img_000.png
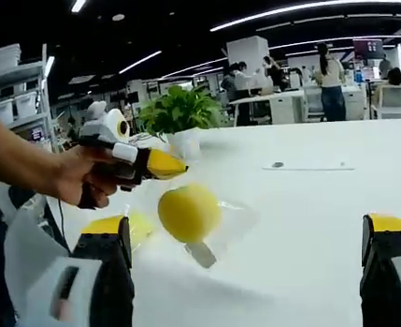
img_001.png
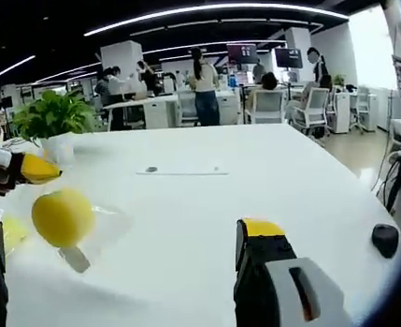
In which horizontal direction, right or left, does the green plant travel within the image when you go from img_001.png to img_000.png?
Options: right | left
right
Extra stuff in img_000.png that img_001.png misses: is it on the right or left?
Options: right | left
left
